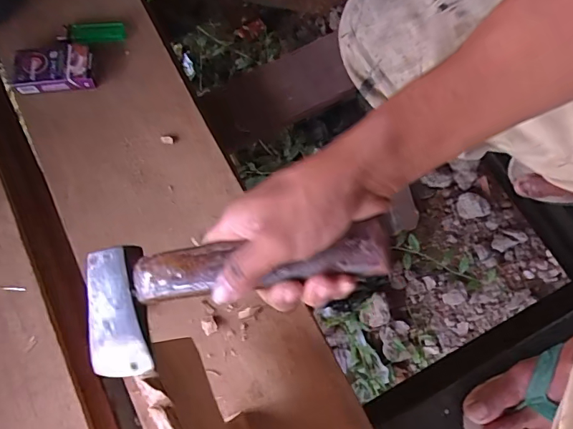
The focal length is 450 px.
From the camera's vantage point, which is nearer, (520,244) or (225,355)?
(225,355)

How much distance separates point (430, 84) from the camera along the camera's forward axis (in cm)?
28.3

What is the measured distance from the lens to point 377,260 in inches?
11.29

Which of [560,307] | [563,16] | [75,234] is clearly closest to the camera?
[563,16]

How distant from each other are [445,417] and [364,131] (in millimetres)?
355

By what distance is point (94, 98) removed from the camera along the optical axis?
0.54 metres

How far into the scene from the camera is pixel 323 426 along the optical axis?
17.12 inches

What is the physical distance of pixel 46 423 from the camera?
1.419 feet

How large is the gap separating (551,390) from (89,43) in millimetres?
633

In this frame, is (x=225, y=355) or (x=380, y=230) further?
(x=225, y=355)

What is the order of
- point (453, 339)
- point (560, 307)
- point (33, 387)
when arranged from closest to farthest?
point (33, 387) → point (560, 307) → point (453, 339)

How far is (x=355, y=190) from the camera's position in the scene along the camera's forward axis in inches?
10.81

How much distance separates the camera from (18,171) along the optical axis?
517 mm

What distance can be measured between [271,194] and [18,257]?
0.34 m

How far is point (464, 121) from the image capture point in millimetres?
285

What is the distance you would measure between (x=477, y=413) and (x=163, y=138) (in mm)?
447

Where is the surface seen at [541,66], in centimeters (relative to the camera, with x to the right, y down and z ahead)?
(15.5, -9.0, 27.5)

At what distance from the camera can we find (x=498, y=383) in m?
0.46

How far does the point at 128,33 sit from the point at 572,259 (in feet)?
2.35

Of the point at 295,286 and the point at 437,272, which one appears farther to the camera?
the point at 437,272

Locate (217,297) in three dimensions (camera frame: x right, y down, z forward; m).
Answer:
(-0.047, 0.057, 0.311)

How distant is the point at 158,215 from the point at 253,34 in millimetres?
1430

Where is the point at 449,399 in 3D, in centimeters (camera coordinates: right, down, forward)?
(17.3, 19.7, 48.2)
